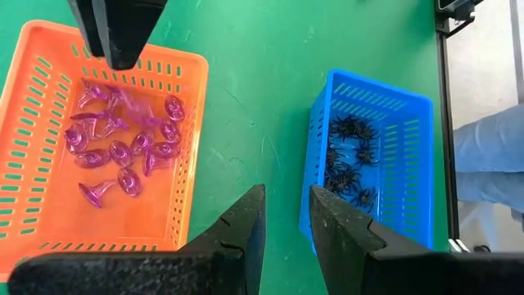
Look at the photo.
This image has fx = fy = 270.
Prompt: Determine the left-right offset of the blue tray at (395, 110) from the fingertips. Answer in a sentence.
Response: With respect to the gripper tips, the lateral displacement of the blue tray at (395, 110) is 12.2 centimeters right.

Prompt: After a 4 centimeters push forward along its pointing axis, is the end effector still shy of the orange tray at (51, 222)? (Y/N)
Response: Y

Prompt: For a straight-on approach to the orange tray at (51, 222), what lateral and vertical repositioning does the gripper need first? Answer in a sentence.
Response: Aligning the claw with the orange tray at (51, 222) in the end effector's frame takes 16.7 centimeters left and 6.1 centimeters down.

Prompt: What's nearer the fingertips, the small translucent purple trinket at (92, 192) or the black spider at (364, 156)? Answer in a sentence.
Response: Measured against the small translucent purple trinket at (92, 192) and the black spider at (364, 156), the gripper tips sit closer to the small translucent purple trinket.

Prompt: Tell me the distance from the camera to the blue tray at (395, 110). Answer in a sentence.
Response: Relative to the camera, the blue tray at (395, 110) sits at a depth of 26.6 centimeters.

